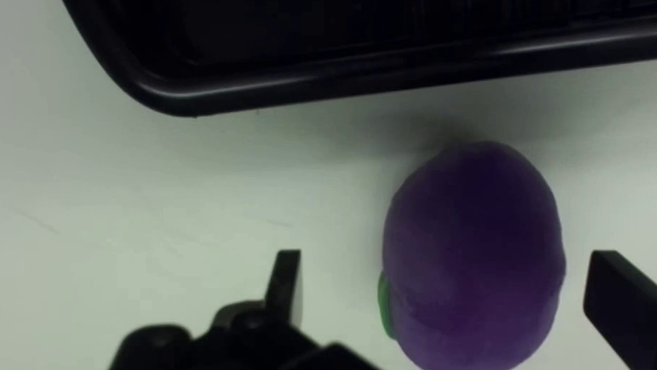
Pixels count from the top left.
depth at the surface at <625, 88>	19.6 centimeters
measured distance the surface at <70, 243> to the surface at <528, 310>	20.7 centimeters
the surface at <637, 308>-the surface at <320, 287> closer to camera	the surface at <637, 308>
